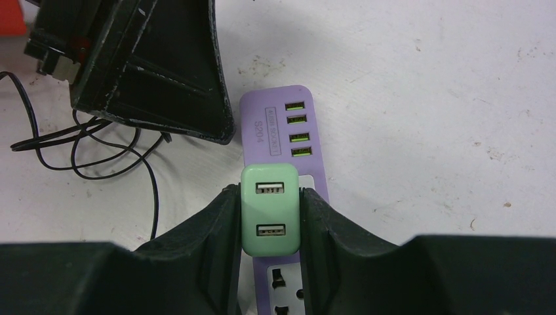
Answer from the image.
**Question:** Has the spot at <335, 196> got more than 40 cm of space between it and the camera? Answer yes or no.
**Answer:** no

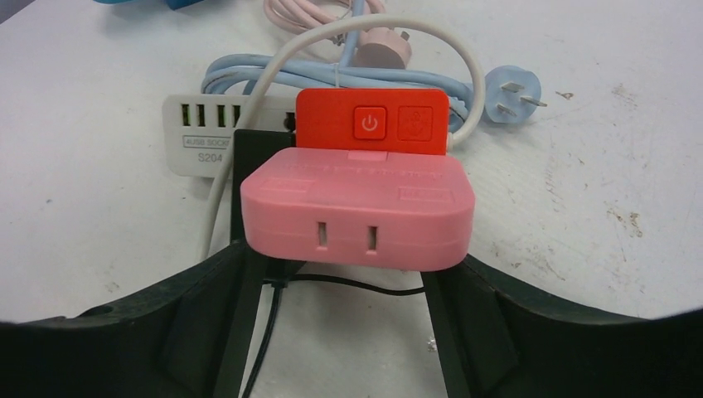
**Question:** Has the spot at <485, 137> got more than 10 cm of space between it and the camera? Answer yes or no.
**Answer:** yes

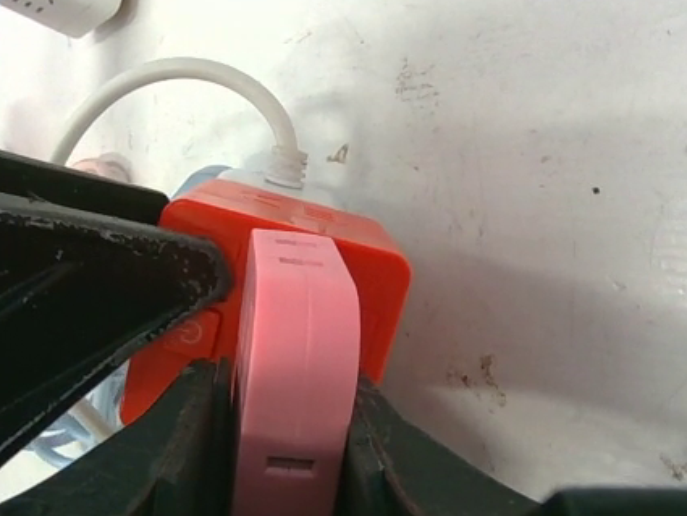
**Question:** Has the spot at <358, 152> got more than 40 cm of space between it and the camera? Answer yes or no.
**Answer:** no

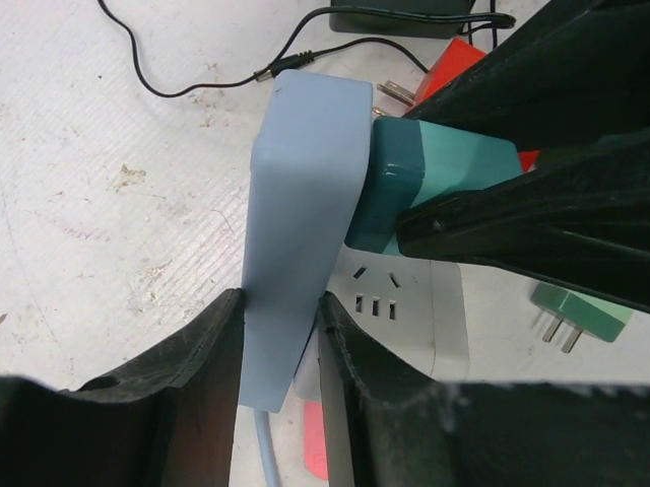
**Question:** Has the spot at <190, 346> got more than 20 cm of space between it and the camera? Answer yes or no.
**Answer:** no

